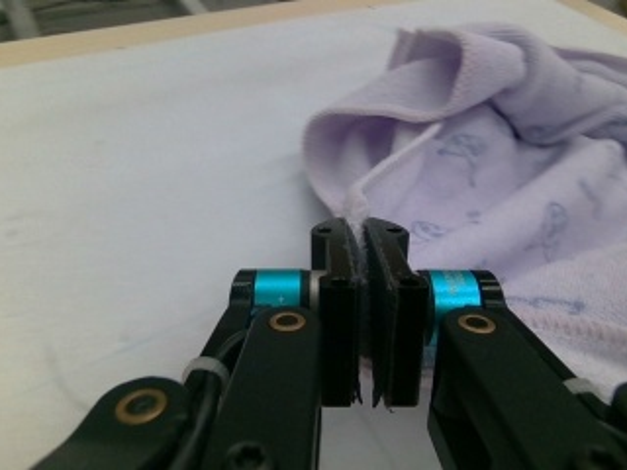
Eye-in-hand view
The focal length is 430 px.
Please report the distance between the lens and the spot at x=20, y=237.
Approx. 168 mm
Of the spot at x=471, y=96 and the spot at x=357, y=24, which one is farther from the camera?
The spot at x=357, y=24
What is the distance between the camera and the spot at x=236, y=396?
Approx. 57 mm
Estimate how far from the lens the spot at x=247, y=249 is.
Approx. 177 mm
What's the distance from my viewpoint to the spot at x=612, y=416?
Approx. 57 mm
